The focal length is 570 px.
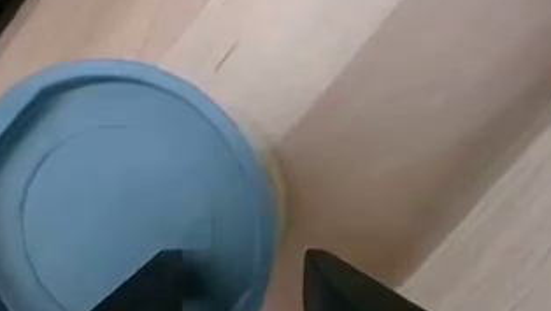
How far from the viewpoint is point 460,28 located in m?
0.179

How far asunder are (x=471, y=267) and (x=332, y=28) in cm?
8.3

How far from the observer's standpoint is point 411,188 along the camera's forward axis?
18.0 cm

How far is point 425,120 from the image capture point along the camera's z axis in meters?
0.180

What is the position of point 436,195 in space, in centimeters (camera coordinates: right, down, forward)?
(4.7, 1.2, 18.0)

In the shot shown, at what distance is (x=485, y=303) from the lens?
0.138 metres

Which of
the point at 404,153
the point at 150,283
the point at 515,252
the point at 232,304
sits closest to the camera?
the point at 150,283

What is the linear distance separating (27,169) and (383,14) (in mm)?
118

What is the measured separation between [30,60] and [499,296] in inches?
6.30

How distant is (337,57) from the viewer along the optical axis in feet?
0.597

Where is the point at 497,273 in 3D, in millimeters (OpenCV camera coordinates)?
(50, 27, 138)

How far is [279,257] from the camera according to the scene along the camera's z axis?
0.182 meters

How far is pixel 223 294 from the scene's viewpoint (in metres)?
0.108

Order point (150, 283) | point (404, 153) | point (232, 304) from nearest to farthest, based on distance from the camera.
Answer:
point (150, 283) < point (232, 304) < point (404, 153)

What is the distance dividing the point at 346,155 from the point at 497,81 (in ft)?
0.158

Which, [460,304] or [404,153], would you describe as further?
[404,153]

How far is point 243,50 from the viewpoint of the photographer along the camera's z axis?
0.607 ft

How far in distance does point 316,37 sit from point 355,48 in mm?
12

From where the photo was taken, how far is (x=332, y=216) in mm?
181

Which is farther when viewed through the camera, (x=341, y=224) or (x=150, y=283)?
(x=341, y=224)

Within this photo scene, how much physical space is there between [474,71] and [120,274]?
0.401 feet

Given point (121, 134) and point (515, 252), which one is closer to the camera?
point (121, 134)

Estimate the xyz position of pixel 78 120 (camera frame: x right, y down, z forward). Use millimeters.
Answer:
(-39, -7, 109)
